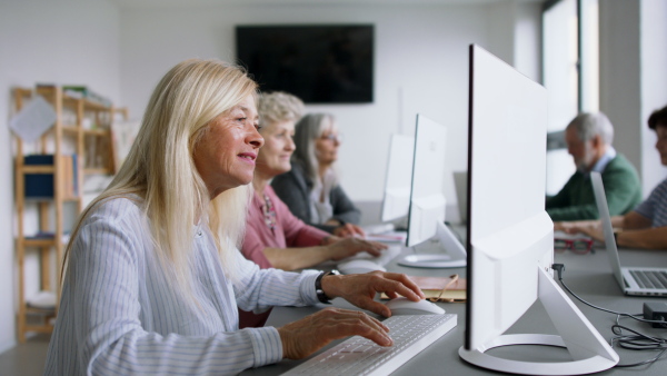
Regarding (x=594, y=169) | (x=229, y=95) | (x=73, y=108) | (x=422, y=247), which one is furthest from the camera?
(x=73, y=108)

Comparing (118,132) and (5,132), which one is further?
(118,132)

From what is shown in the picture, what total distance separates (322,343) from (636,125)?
3369mm

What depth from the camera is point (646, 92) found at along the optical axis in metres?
3.54

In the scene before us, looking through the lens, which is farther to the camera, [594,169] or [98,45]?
[98,45]

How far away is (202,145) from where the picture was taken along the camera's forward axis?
3.73 ft

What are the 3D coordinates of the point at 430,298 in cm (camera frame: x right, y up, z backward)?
(22, -25, -135)

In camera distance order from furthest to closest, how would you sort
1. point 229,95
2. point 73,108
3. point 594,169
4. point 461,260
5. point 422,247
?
point 73,108
point 594,169
point 422,247
point 461,260
point 229,95

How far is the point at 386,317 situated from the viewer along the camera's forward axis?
1.20 m

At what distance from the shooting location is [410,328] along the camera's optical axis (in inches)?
41.5

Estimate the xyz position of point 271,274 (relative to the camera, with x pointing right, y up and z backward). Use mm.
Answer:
(-150, -210, -1430)

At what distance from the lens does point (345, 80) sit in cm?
575

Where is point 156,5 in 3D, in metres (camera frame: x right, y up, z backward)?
(-1.71, 1.77, -5.67)

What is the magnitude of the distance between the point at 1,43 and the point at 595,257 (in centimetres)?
346

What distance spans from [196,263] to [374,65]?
4901 mm

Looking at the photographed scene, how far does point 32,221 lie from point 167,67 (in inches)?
94.2

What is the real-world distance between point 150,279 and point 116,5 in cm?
529

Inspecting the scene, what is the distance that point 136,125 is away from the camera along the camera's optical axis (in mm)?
4656

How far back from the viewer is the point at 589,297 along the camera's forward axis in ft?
4.57

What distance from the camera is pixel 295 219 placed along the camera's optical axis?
2529 mm

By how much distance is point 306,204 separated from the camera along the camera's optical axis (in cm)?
316

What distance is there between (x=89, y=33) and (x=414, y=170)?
167 inches

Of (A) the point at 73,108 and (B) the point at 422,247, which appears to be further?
(A) the point at 73,108
